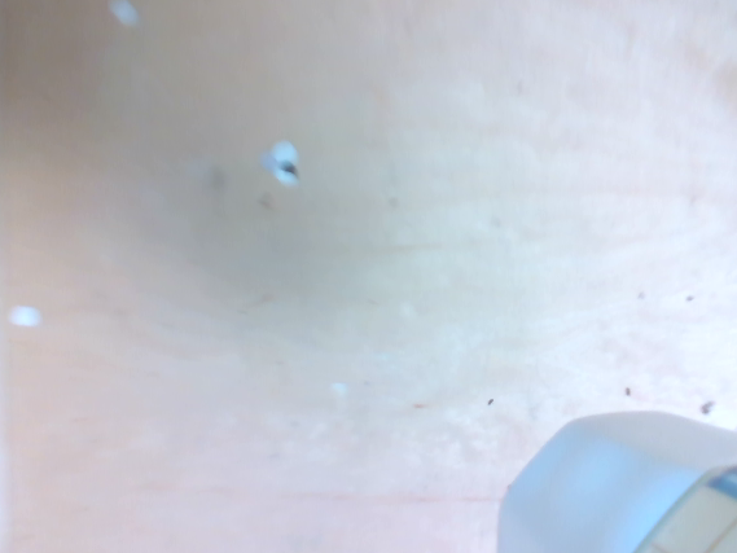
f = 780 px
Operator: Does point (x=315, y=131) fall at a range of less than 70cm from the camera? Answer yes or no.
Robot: yes
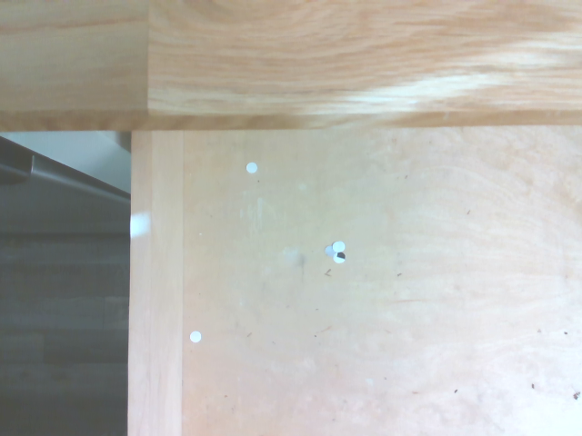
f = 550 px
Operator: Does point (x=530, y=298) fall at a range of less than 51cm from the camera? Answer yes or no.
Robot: yes
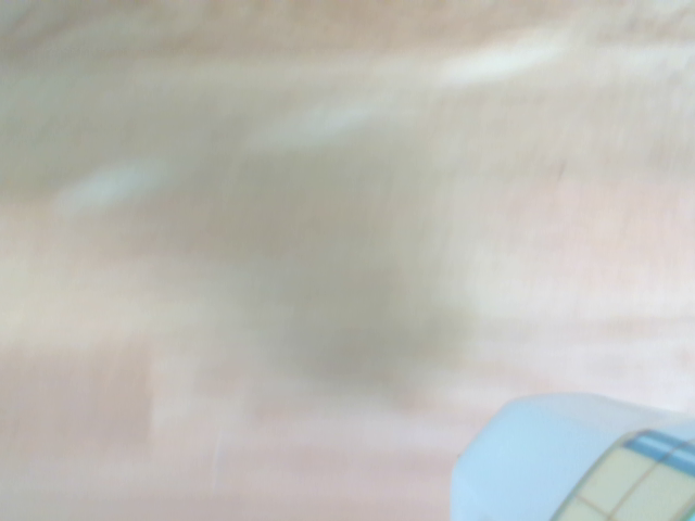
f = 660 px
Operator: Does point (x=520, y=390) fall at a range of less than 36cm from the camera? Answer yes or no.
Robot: yes
